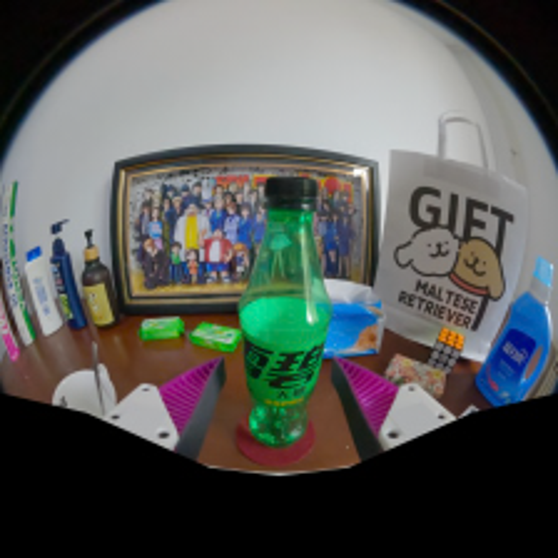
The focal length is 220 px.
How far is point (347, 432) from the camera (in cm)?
19.9
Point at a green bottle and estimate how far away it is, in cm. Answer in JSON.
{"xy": [285, 307], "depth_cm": 12.1}
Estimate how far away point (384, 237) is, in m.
0.374
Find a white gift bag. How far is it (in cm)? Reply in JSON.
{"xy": [454, 240], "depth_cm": 27.4}
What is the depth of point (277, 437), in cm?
16.7
